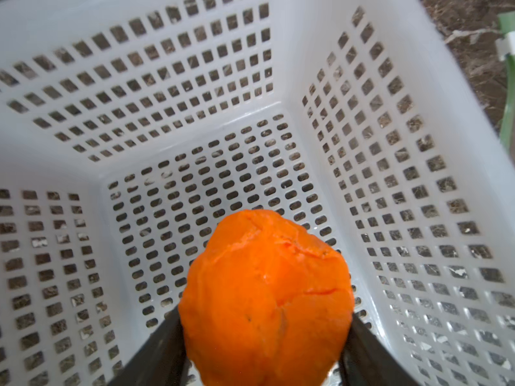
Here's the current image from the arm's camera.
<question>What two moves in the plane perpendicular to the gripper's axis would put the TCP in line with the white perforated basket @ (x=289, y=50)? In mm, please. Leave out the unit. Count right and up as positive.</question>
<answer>19, 102</answer>
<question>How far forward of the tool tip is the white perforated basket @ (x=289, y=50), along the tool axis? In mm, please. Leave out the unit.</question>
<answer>111</answer>
